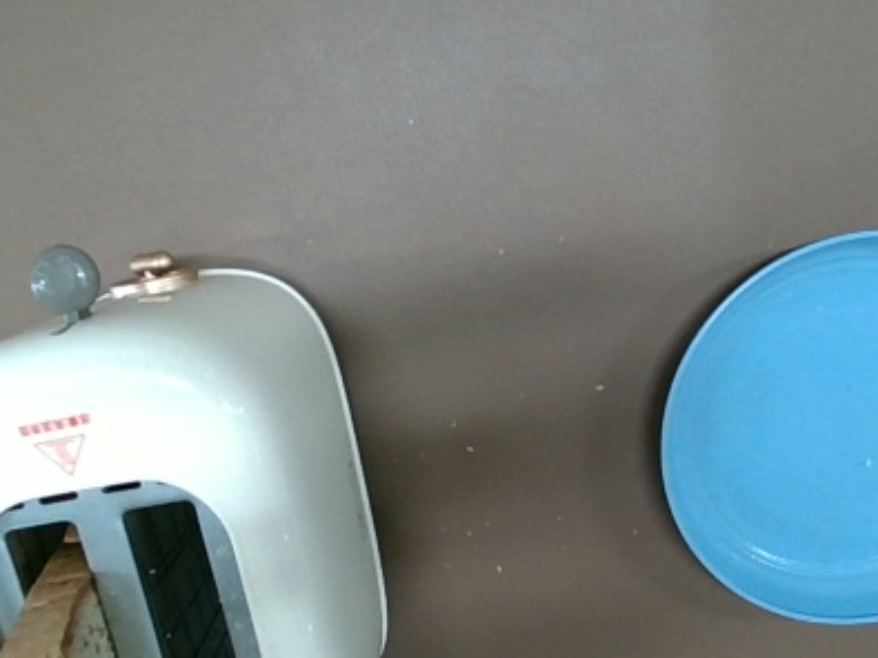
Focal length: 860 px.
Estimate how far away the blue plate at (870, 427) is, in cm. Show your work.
Actual size ≈ 19.9 cm
Edges: (867, 232), (867, 623)
Apparent size = 623 - 232 = 391 px
Depth = focal length * actual size / apparent size = 860 * 19.9 / 391 = 43.8 cm
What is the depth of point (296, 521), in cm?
29.1
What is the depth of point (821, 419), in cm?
43.2
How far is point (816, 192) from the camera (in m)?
0.412
